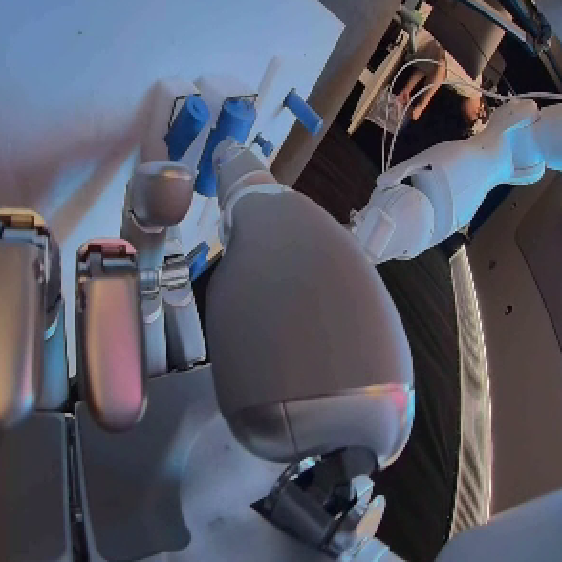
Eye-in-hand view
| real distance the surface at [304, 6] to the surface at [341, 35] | 157 millimetres. |
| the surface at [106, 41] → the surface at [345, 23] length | 315 millimetres. |
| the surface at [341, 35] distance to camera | 280 millimetres. |
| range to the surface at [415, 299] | 1881 millimetres. |
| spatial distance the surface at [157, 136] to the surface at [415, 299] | 2083 millimetres. |
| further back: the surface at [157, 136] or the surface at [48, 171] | The surface at [157, 136]. |
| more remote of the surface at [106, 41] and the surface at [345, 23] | The surface at [345, 23]. |
